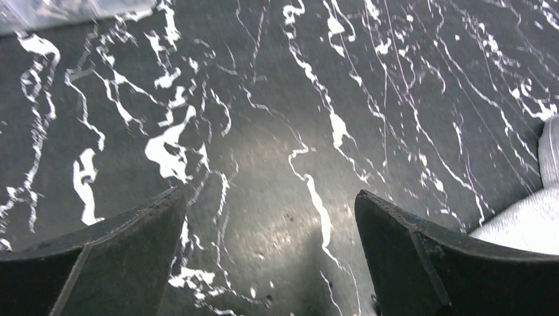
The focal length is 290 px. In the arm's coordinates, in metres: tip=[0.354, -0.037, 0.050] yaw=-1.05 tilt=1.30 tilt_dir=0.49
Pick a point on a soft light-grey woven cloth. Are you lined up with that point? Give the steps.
Soft light-grey woven cloth: at (523, 228)
Going straight down, the gripper lands at: (263, 213)
Gap right in the image ≈ 0.160 m
Gap up in the image ≈ -0.011 m
Image right, in the arm's axes = (cos(yaw), sin(yaw)) = (cos(-1.05), sin(-1.05)) = (0.498, -0.867)
Image up, in the arm's axes = (-sin(yaw), cos(yaw)) = (0.867, 0.498)
Move = gap right × image right + gap up × image up = 0.160 × (0.498, -0.867) + (-0.011) × (0.867, 0.498) = (0.070, -0.144) m
Goal = tip + move = (0.354, -0.037) + (0.070, -0.144) = (0.424, -0.181) m
Length of the move = √(0.070² + (-0.144)²) = 0.160 m
Lined up (within 0.02 m)? 0.160 ≥ 0.02, so no
